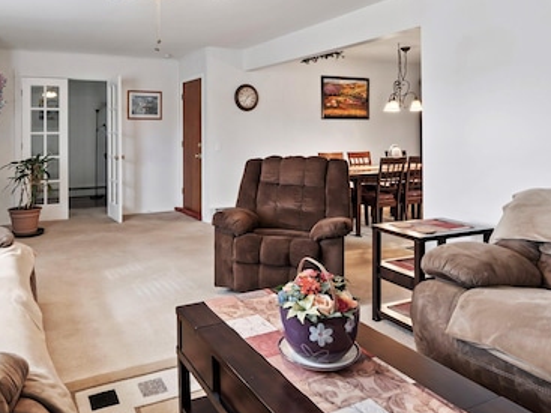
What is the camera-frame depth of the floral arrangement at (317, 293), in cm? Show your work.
Opposite edges: (277, 300), (357, 300)
True size across the view ≈ 25.3 cm
Size in the image = 357 - 277 = 80 px
Focal length ≈ 460 px
Depth = focal length · true size / size in the image = 460 · 25.3 / 80 = 145.5 cm
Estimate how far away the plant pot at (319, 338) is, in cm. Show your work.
Opposite edges: (283, 333), (357, 333)
True size across the view ≈ 23.0 cm
Size in the image = 357 - 283 = 74 px
Depth = focal length · true size / size in the image = 460 · 23.0 / 74 = 143.0 cm
